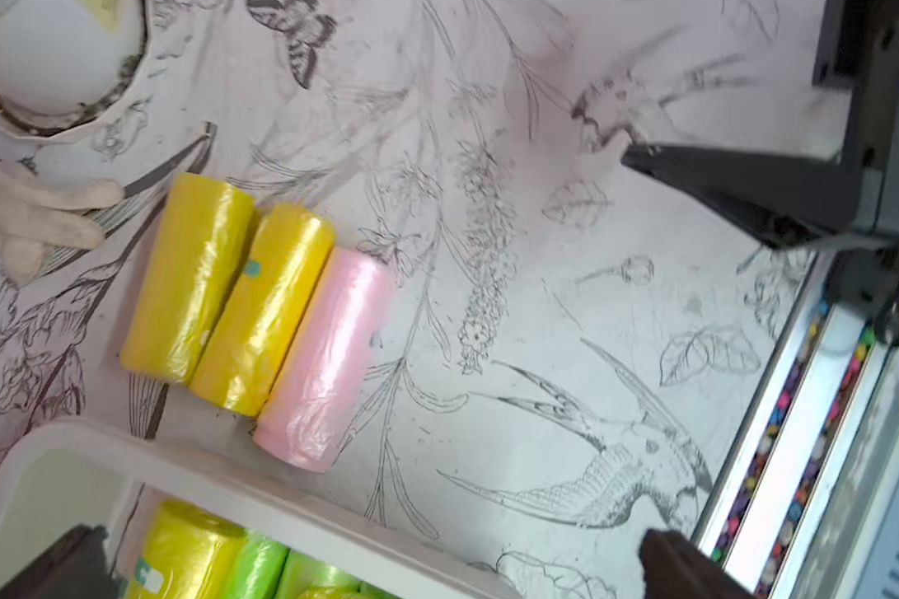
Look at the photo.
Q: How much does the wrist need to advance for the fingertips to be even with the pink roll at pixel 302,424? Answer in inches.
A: Roughly 7.8 inches ahead of the tips.
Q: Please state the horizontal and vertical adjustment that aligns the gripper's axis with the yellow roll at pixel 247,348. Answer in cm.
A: Move the gripper 8.3 centimeters left and 12.6 centimeters down.
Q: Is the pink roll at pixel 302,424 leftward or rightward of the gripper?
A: It's left for the pink roll at pixel 302,424.
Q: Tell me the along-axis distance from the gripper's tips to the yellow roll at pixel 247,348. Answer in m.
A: The yellow roll at pixel 247,348: 0.227 meters.
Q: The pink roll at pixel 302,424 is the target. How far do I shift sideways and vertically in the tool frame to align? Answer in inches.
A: The in-plane displacement from the gripper axis to the pink roll at pixel 302,424 amounts to 1.9 inches left and 6.2 inches down.
